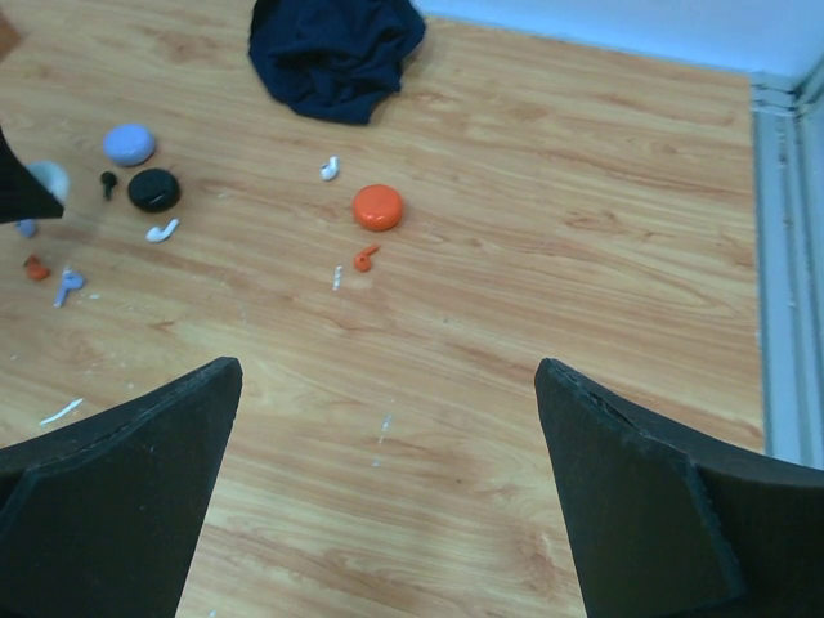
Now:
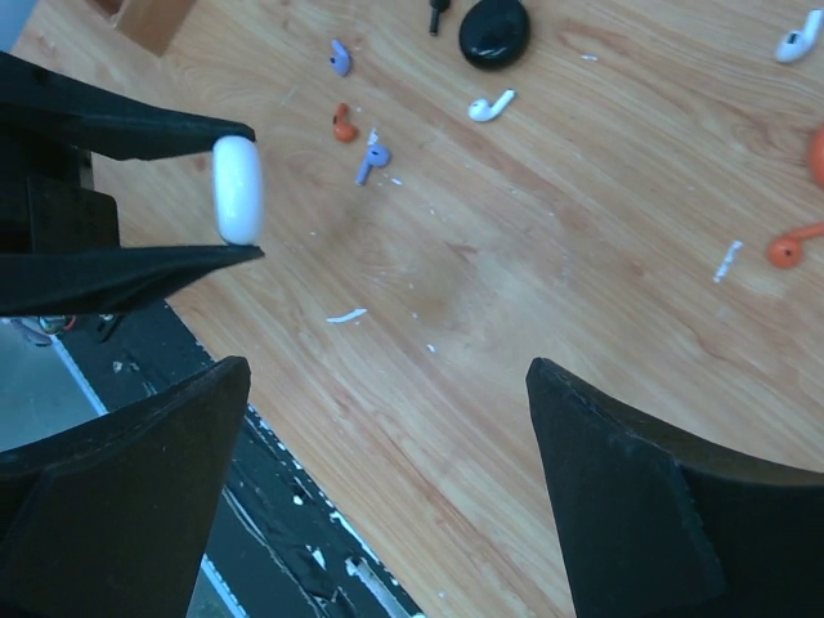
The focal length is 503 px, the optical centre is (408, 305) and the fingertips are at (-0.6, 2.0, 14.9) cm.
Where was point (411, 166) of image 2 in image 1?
[106, 283]
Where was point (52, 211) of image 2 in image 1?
out of view
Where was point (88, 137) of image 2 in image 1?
out of view
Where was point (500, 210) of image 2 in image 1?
[185, 292]
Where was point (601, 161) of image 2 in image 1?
[247, 245]
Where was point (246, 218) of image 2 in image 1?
out of view
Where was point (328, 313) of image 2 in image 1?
[41, 416]
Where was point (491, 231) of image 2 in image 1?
[182, 306]
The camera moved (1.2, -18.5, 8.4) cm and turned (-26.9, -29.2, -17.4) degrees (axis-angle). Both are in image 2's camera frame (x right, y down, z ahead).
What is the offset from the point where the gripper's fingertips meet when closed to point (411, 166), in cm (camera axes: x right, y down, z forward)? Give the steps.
Same point in image 1: (106, 283)
Lens distortion: small
With the camera's turn undone = (106, 283) rotated by (26.9, 29.2, 17.4) degrees = (427, -13)
Shift in y = -13 − 166 = -179 px
Pixels from centre = -13 − 305 = -318 px
Depth = (focal length × move down − pixels from centre × move ahead) ÷ shift = (503 × (-18.5) − (-318) × 8.4) ÷ (-179) = (-9305.5 − (-2671.2)) ÷ (-179) = -6634.3 ÷ (-179) = 37.1 cm
Right of the camera = (x − centre x) × depth ÷ focal length = (411 − 408) × 37.1 ÷ 503 = 0.2 cm
Down from the camera = (y − centre y) × depth ÷ focal length = (166 − 305) × 37.1 ÷ 503 = -10.3 cm
Offset = (right, down, depth) − fingertips = (0.2, -10.3, 37.1) − (-0.6, 2.0, 14.9) = (0.8, -12.3, 22.2) cm
Between the fingers? no
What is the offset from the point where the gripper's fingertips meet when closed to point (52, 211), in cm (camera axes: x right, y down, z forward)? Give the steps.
Same point in image 1: out of view, so can't triangulate
Depth by eye ≈ 21.6 cm
Right of the camera ≈ -15.5 cm
Down from the camera ≈ -4.1 cm
Offset = (right, down, depth) − fingertips = (-15.5, -4.1, 21.6) − (-0.6, 2.0, 14.9) = (-14.9, -6.1, 6.7) cm
Between the fingers? no
